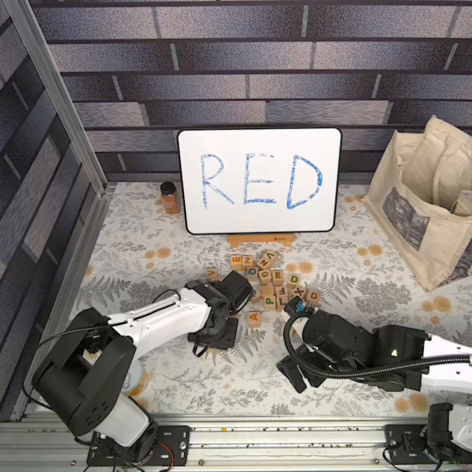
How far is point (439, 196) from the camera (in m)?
1.054
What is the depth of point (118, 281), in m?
1.004
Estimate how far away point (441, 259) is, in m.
0.934
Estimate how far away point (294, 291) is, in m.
0.957
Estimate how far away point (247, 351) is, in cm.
88.4
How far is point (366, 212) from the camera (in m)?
1.166
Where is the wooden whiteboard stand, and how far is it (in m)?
(234, 239), 1.043 m
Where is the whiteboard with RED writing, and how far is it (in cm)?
(234, 180), 97.9 cm
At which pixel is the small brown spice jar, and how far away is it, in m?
(170, 198), 1.103 m
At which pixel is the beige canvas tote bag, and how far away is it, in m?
(431, 190), 1.055 m
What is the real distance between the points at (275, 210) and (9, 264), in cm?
64.2
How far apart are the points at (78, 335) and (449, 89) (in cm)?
106.1
